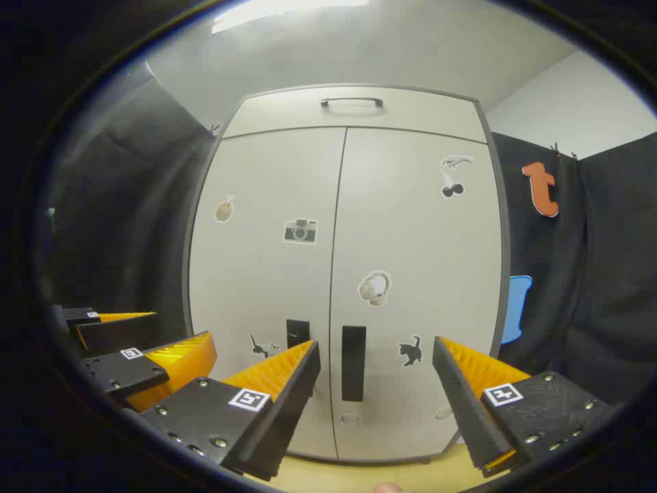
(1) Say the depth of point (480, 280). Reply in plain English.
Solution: The range from the camera to point (480, 280) is 20.5cm.
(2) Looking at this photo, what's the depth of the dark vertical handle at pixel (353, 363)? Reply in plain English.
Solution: The dark vertical handle at pixel (353, 363) appears at a camera distance of 22.3cm.
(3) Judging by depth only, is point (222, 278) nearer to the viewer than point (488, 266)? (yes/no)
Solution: No
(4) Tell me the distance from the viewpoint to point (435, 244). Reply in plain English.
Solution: Point (435, 244) has a depth from the camera of 22.3cm.
